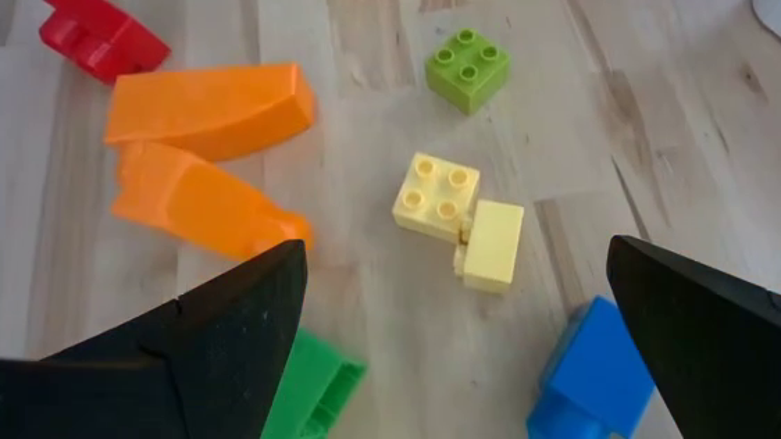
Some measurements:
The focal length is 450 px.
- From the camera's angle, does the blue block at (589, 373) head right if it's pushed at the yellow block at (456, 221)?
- No
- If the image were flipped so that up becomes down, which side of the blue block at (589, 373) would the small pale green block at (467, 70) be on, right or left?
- Left
